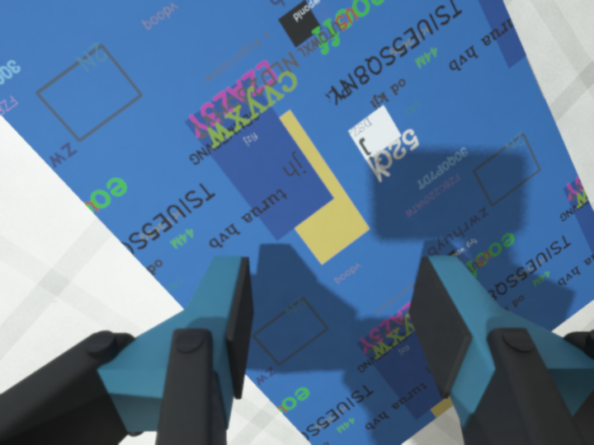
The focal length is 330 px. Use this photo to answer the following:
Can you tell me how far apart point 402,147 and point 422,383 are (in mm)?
92

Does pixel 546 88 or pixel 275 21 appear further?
pixel 546 88

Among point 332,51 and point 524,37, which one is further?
point 524,37

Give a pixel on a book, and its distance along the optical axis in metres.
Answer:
(311, 174), 0.106 metres

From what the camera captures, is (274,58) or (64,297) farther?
(64,297)

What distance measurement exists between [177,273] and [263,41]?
0.074m

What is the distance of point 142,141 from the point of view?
9.5 cm

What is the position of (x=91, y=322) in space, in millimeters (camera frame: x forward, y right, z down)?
(131, -81, 39)

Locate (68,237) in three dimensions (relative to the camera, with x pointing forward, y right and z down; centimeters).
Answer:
(12.3, -8.4, 0.6)

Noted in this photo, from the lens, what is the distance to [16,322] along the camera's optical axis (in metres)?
0.126

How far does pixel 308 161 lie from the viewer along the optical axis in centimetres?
10.5

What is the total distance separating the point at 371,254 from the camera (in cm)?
11.5

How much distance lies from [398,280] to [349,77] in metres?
0.070

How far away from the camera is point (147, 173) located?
9.7 centimetres

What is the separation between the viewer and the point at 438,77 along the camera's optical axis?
0.106m

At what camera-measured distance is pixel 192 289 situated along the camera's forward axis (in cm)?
10.7

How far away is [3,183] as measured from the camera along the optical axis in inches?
4.55

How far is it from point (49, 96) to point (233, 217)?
5.9 centimetres
